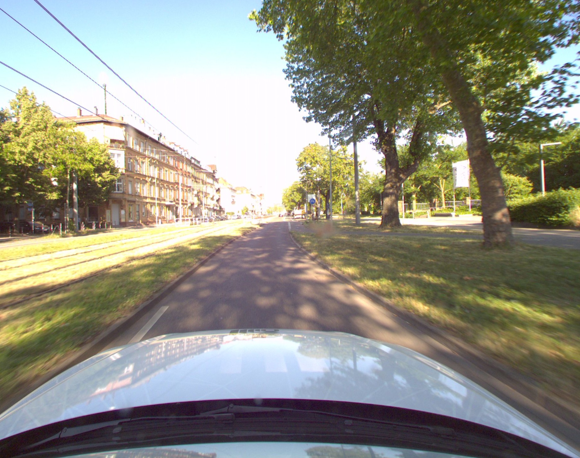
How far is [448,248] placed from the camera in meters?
10.5

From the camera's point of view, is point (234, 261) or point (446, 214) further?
point (446, 214)

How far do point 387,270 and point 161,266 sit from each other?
5.60 m

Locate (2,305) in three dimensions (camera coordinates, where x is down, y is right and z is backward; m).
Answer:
(1.20, -4.50, -4.26)

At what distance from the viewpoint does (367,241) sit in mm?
13774

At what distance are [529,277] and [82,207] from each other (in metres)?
47.3

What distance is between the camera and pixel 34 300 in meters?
4.36

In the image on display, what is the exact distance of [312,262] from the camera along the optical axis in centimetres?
1010

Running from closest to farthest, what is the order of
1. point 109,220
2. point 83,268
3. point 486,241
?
point 83,268
point 486,241
point 109,220

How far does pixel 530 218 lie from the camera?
57.2 ft

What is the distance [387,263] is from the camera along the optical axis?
8.72 meters

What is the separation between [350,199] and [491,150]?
67.2 metres

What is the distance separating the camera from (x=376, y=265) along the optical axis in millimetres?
8324

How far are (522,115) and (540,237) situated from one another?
619 cm

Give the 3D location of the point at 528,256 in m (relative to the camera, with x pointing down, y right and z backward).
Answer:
(0.61, 5.60, -8.17)

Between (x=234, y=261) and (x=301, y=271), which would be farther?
(x=234, y=261)

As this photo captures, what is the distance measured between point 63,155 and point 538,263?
3103cm

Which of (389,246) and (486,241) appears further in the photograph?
(389,246)

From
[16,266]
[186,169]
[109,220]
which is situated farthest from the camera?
[186,169]

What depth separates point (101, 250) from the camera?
11439 millimetres

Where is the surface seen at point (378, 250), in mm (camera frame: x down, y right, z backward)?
(734, 2969, -11184)

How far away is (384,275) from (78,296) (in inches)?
238

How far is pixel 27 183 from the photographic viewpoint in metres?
26.2
